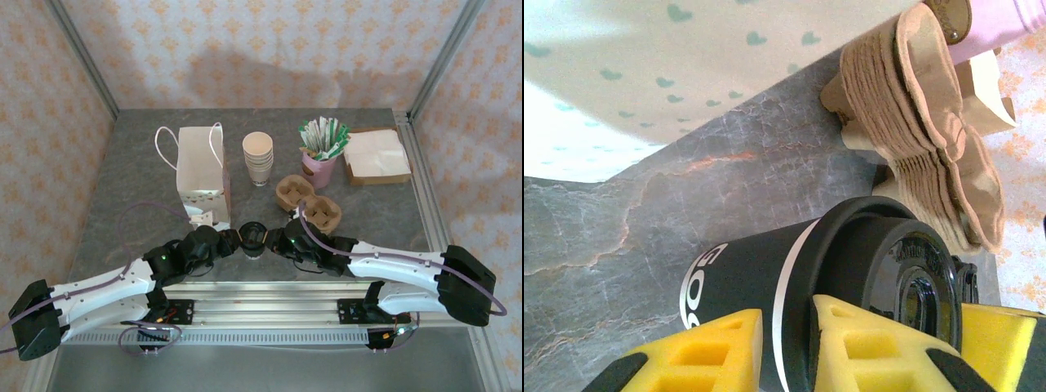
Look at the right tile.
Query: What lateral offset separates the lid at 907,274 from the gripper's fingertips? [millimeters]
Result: right: 45 mm
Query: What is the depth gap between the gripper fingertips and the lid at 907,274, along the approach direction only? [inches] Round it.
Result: 1 in
